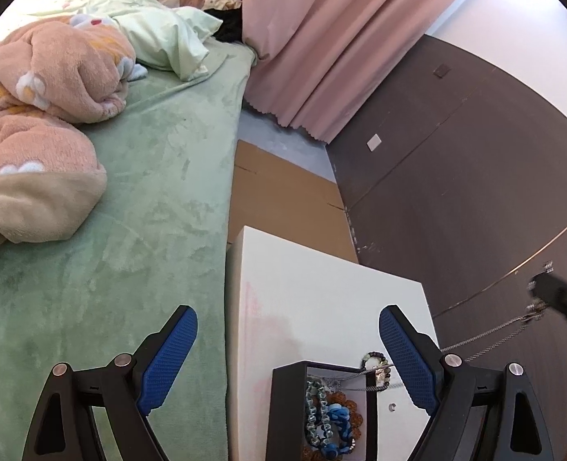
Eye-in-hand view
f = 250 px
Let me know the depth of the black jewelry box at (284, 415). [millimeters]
188 mm.
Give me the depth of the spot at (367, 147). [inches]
54.5 in.
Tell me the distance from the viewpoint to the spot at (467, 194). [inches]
30.1 in.
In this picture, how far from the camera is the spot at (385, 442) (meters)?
0.238 m.
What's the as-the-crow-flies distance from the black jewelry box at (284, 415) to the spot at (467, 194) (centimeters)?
95.8 cm.
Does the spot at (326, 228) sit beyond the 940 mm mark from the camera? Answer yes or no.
Yes.
